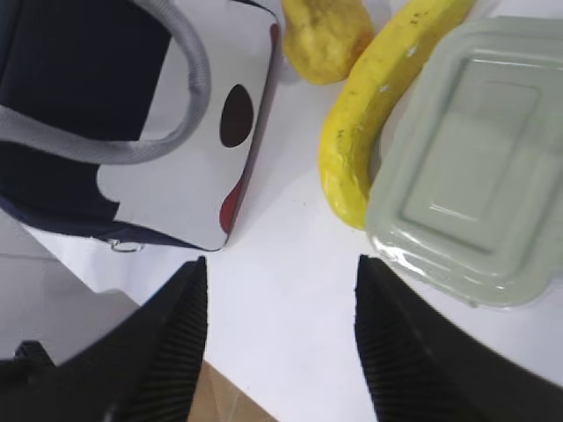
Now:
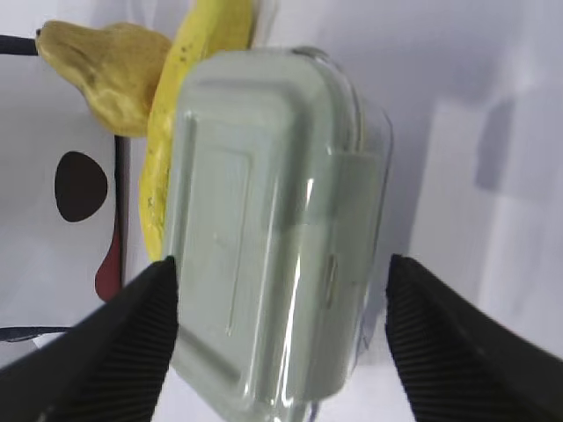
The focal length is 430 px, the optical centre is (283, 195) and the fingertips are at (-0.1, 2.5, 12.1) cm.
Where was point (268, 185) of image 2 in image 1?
out of view
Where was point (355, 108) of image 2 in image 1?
out of view
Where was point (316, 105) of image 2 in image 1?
out of view
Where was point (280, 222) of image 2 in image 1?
out of view
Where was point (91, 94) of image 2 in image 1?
[309, 34]
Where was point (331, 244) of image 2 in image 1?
out of view
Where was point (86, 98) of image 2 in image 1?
[299, 37]
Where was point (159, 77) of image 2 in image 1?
[376, 34]
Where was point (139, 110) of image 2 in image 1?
[343, 58]
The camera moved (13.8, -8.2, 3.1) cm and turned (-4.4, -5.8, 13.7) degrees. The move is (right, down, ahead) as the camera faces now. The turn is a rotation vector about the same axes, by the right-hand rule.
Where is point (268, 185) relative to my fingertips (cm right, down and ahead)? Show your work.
In image 1: out of view, so can't triangulate
Estimated depth ≈ 15.0 cm
Right of the camera = (x − centre x) × depth / focal length = (268 − 283) × 15.0 / 430 = -0.5 cm
Down from the camera = (y − centre y) × depth / focal length = (185 − 195) × 15.0 / 430 = -0.3 cm
Offset = (right, down, depth) − fingertips = (-0.5, -0.3, 15.0) − (-0.1, 2.5, 12.1) = (-0.4, -2.8, 2.9) cm
Between the fingers? no
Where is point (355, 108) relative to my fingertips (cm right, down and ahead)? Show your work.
In image 1: out of view, so can't triangulate
Estimated depth ≈ 14.2 cm
Right of the camera = (x − centre x) × depth / focal length = (355 − 283) × 14.2 / 430 = 2.4 cm
Down from the camera = (y − centre y) × depth / focal length = (108 − 195) × 14.2 / 430 = -2.9 cm
Offset = (right, down, depth) − fingertips = (2.4, -2.9, 14.2) − (-0.1, 2.5, 12.1) = (2.5, -5.4, 2.1) cm
Between the fingers? no
